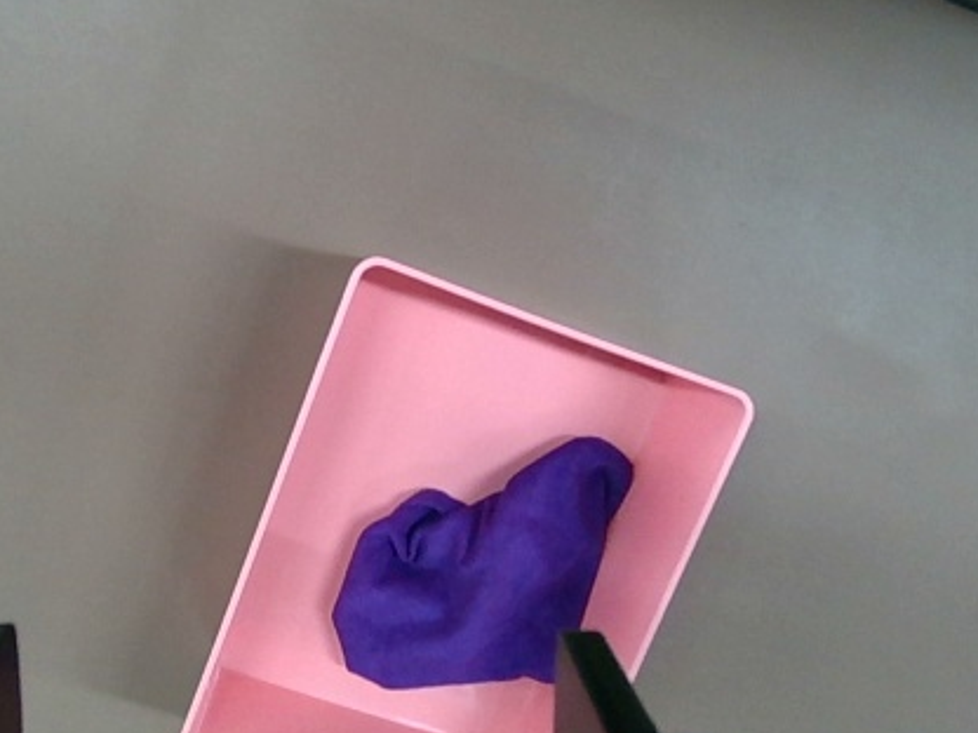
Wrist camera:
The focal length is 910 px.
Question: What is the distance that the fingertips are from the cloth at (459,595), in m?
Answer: Approx. 0.440m

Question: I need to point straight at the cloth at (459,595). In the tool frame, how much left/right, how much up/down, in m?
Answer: 0.079m to the right and 0.165m down

